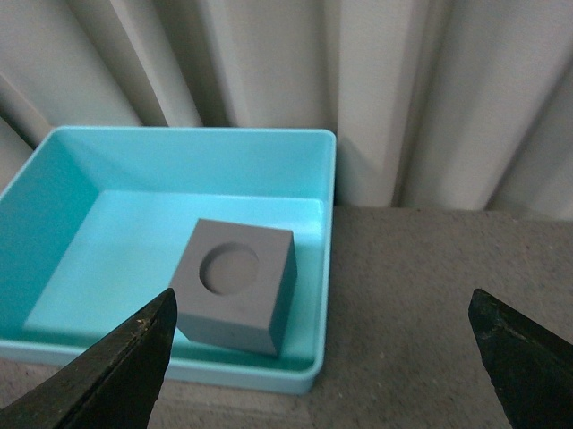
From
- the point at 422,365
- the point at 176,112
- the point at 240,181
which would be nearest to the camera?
the point at 422,365

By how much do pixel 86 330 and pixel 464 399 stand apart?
14.01 inches

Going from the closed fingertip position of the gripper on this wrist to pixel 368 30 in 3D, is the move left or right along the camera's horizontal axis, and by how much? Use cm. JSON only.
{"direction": "right", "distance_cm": 5.4}

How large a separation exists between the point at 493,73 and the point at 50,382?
1.154 ft

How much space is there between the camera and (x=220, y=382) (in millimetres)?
288

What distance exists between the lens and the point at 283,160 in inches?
15.43

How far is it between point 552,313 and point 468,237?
0.335ft

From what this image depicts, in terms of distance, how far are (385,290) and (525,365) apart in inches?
11.19

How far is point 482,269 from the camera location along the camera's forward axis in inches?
14.25

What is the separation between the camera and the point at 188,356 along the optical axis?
1.077 ft

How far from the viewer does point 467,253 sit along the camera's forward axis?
1.229ft

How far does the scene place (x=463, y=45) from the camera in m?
0.30

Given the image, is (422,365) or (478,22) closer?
(478,22)

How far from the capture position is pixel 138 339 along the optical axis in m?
0.08

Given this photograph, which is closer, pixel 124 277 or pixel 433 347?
pixel 433 347

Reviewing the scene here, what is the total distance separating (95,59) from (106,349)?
1.150 ft

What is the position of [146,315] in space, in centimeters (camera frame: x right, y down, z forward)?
(-3.3, 2.3, 8.4)

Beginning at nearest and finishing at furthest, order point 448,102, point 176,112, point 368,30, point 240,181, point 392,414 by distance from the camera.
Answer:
point 368,30 → point 392,414 → point 448,102 → point 176,112 → point 240,181

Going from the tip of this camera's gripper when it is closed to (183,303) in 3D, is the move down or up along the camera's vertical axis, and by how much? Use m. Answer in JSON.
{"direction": "down", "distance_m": 0.043}

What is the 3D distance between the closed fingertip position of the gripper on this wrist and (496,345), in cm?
4.7

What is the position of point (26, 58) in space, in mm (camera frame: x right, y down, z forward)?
(-238, -147, 322)

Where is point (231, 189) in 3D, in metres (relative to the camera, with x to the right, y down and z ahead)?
(-0.068, -0.037, 0.438)

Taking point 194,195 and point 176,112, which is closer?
point 176,112

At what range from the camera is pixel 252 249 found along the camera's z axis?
303 mm

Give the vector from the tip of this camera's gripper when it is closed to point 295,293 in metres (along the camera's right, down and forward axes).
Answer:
(0.000, 0.053, 0.260)

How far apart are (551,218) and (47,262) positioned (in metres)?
0.57

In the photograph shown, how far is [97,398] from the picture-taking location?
64 millimetres
